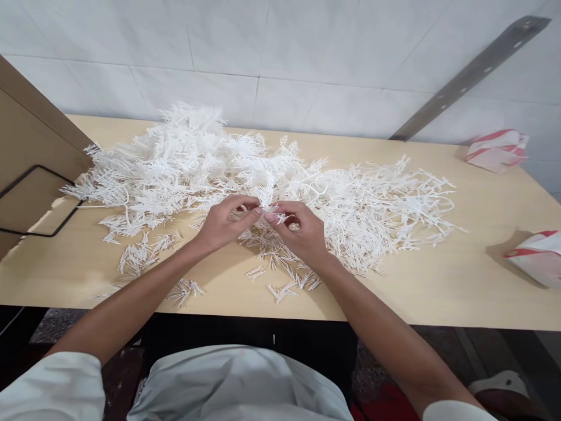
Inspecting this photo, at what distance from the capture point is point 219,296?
0.949 feet

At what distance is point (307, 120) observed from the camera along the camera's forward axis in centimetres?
56.0

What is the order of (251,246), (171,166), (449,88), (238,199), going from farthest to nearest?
(449,88)
(251,246)
(171,166)
(238,199)

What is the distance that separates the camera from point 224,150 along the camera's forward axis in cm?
34.7

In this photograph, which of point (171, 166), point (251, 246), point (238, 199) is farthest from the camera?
point (251, 246)

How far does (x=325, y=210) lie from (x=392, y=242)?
15.4cm

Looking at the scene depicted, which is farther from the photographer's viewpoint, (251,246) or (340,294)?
(251,246)

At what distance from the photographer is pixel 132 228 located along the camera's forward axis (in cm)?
29.6

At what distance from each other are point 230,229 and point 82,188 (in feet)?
1.10

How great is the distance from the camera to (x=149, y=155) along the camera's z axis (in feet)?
1.01

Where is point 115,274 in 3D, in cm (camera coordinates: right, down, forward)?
(-27.9, 14.5, 26.7)

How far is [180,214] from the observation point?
1.135 ft

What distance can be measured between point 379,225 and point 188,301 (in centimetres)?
41.2

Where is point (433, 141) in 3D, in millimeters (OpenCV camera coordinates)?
(453, -277, 664)

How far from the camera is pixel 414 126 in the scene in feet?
1.98

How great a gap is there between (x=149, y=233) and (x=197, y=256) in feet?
0.50

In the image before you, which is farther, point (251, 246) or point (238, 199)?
point (251, 246)

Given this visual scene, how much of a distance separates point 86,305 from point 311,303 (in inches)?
14.27

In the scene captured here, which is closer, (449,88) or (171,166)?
(171,166)

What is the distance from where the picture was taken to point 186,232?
33.2 cm

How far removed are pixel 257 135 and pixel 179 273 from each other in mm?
362

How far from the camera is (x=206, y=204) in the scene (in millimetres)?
332

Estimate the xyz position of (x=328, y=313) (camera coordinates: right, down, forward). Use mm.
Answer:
(75, 224, 325)
